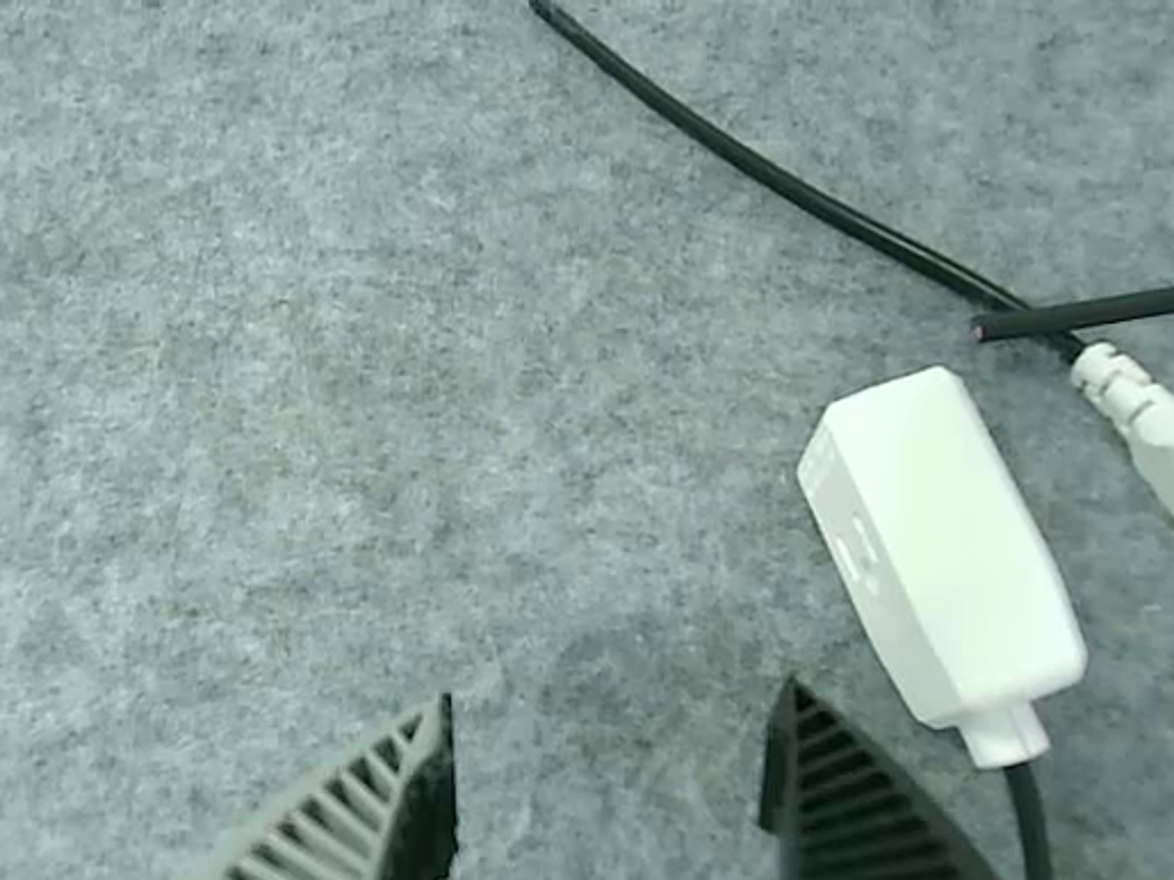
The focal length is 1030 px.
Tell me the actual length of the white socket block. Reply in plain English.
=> Maybe 58 mm.
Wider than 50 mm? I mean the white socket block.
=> no
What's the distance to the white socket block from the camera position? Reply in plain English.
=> Around 144 mm.
